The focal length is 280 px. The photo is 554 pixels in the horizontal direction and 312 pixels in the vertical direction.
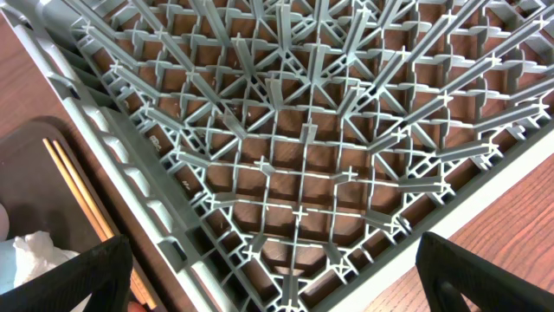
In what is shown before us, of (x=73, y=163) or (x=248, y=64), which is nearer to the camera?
(x=248, y=64)

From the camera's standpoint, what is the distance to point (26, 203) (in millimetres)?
346

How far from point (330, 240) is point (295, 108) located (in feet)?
0.496

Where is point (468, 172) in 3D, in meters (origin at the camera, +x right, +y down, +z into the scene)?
(0.216, 0.020, 0.309)

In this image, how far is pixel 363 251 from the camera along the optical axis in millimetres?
306

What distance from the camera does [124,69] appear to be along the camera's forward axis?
0.286 m

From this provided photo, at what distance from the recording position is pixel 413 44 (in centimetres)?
32.1

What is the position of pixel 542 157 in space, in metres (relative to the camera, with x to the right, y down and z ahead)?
(0.271, 0.003, 0.281)

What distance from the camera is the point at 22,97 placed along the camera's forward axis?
0.370m

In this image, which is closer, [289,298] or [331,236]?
[289,298]

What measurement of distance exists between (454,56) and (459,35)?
0.130 ft

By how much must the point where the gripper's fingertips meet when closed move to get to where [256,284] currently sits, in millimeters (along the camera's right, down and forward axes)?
(-20, 111, 220)

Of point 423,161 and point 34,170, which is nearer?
point 423,161

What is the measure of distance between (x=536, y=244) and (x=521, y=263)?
0.026 m

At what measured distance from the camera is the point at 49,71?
260mm

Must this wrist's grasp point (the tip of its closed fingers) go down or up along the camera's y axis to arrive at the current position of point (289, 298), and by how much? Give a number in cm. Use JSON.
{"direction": "down", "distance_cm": 9.7}

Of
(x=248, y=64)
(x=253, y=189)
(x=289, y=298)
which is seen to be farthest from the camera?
(x=253, y=189)

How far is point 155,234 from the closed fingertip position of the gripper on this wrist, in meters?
0.170

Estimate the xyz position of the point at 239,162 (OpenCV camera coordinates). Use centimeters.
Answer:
(-4.1, 0.9, 32.9)

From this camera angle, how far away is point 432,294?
8.6 cm

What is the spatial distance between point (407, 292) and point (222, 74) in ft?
1.061

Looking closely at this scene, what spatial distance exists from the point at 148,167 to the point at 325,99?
210 millimetres

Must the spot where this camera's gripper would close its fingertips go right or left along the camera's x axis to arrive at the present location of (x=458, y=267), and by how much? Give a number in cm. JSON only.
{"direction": "right", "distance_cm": 4.9}

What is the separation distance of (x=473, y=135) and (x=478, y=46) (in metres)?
0.105

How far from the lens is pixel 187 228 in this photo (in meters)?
0.279

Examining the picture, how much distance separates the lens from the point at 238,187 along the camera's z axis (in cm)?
32.8

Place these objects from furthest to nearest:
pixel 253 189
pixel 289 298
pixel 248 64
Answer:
pixel 253 189
pixel 248 64
pixel 289 298
